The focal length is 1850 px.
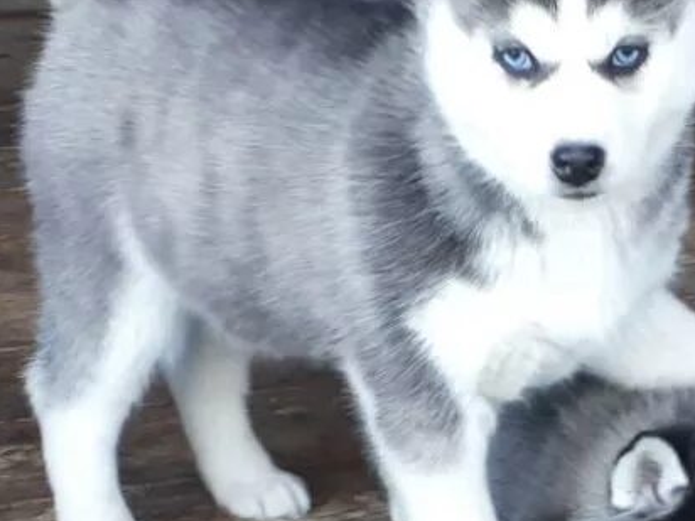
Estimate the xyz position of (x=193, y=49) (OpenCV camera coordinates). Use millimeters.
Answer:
(-208, -284, 2483)

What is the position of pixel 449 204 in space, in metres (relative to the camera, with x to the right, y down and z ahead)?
(0.12, -0.07, 2.26)

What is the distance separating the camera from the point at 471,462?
2.28 meters

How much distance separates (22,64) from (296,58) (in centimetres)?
297

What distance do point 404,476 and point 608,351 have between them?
0.34m

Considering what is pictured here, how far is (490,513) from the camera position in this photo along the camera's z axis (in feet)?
7.63

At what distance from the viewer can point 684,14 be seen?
2.17m

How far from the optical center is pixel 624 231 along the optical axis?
90.1 inches

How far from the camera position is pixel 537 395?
2614 millimetres

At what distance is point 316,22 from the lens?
2484mm

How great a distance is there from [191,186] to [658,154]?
0.62m

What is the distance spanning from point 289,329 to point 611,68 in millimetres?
579

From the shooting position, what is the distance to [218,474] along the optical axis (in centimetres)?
281

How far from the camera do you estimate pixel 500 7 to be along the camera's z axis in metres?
2.14

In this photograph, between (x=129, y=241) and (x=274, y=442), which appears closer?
(x=129, y=241)

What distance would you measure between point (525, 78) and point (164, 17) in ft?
2.04

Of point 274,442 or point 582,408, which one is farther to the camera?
point 274,442

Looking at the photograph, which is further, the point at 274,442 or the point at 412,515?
the point at 274,442

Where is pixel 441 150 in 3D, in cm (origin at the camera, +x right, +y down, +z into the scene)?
(11, -13, 228)

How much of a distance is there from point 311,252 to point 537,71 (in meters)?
0.41

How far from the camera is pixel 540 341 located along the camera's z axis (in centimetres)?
229
